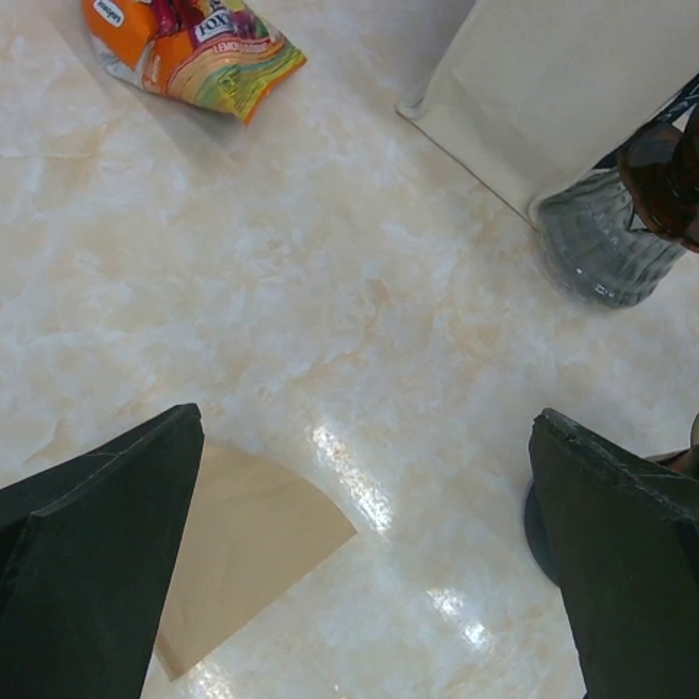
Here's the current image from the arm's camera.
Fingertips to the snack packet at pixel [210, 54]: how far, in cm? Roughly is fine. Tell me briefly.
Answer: From the end effector fingertips to the snack packet at pixel [210, 54] it is 28 cm.
